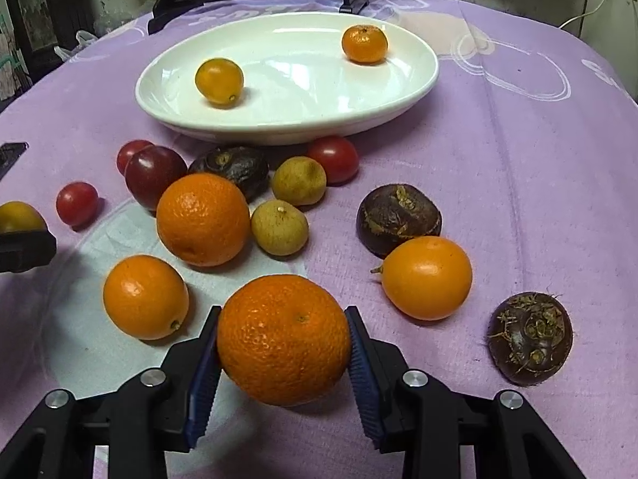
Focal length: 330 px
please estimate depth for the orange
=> 9.0 cm.
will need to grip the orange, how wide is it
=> 4.0 cm.
